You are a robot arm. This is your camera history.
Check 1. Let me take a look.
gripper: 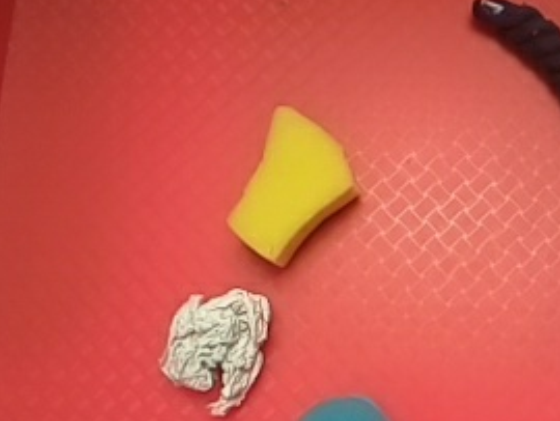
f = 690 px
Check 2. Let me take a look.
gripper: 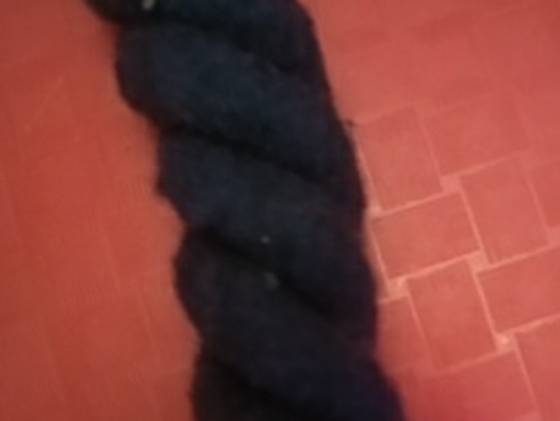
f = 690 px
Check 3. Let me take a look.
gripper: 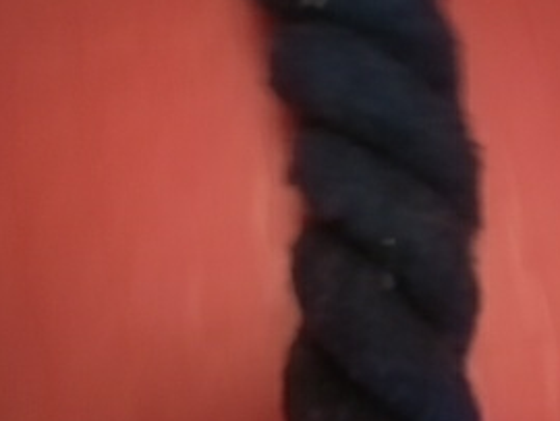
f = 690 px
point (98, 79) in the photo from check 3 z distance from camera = 9 cm
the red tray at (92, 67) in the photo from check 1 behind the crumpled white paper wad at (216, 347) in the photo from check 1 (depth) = 6 cm
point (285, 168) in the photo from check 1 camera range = 28 cm
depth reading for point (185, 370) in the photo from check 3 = 8 cm
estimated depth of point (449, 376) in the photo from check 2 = 6 cm
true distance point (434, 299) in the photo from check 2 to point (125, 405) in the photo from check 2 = 3 cm
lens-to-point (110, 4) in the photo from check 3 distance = 9 cm
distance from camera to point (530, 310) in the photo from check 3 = 8 cm
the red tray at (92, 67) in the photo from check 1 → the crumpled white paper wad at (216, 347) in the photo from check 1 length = 15 cm
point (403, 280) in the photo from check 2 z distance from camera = 6 cm
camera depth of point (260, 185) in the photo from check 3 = 8 cm
